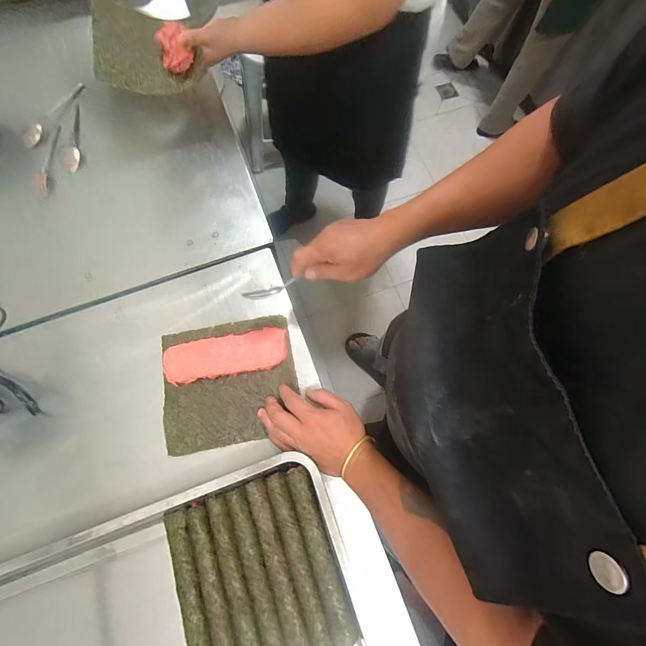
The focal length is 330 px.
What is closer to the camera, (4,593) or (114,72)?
(4,593)

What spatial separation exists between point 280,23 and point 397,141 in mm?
451

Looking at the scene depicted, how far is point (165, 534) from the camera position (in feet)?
1.476

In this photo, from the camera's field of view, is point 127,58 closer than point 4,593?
No

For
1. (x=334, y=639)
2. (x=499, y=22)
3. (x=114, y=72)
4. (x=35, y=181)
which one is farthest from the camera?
(x=499, y=22)

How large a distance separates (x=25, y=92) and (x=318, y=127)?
0.716 metres

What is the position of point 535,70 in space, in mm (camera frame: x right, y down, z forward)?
(855, -1017, 1337)

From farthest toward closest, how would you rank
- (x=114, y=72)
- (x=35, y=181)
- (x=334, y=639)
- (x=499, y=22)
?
(x=499, y=22)
(x=35, y=181)
(x=114, y=72)
(x=334, y=639)

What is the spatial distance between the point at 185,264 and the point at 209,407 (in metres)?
0.246

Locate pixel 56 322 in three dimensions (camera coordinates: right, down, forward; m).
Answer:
(-0.440, -0.001, 0.548)

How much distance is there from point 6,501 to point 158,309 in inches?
13.58

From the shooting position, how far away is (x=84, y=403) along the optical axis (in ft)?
1.736

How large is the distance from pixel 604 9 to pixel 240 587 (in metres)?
2.037

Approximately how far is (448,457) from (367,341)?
3.421 ft

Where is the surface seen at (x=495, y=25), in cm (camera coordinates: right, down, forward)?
(75.8, -130.6, 145.8)

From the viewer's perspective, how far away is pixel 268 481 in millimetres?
451

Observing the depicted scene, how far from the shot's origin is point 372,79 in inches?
29.89

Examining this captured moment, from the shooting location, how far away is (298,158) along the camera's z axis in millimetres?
980

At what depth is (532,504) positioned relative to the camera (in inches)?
7.28

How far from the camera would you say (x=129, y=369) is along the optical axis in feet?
1.771

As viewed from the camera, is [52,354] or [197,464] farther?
[52,354]

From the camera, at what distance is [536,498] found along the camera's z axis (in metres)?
0.181

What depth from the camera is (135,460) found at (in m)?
0.486
